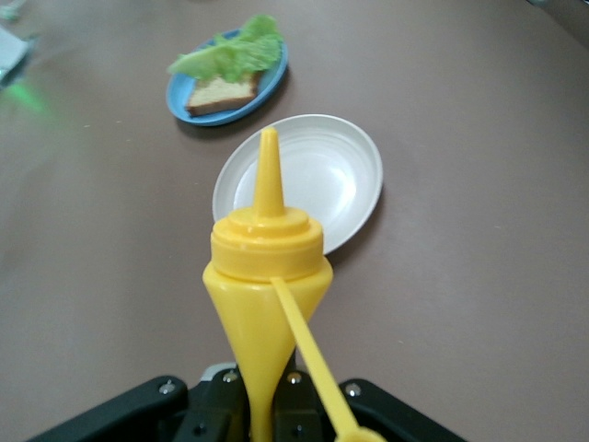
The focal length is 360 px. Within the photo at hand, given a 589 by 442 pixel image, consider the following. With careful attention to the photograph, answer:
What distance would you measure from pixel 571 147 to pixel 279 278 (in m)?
0.37

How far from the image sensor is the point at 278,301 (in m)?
0.11

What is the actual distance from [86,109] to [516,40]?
2.328 feet

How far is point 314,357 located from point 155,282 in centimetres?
38.3

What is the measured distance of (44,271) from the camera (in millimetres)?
503

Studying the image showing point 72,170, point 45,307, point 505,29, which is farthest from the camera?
point 72,170

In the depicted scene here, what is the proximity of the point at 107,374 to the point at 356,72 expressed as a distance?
0.49 m

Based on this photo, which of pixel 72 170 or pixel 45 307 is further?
pixel 72 170

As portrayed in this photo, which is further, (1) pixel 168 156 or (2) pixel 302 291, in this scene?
(1) pixel 168 156

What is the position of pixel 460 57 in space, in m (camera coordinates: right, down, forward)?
(0.205, -0.207, 0.442)

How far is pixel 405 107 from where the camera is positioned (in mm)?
434

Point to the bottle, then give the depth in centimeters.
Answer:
[267,276], 11.1 centimeters

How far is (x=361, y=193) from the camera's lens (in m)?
0.39

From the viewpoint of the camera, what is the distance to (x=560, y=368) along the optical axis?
10.70 inches

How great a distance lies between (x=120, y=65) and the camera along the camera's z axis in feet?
2.31

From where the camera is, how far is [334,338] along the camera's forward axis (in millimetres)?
335

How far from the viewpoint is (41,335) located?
0.45 metres

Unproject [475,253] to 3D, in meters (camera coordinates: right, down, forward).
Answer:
(0.166, 0.029, 0.330)
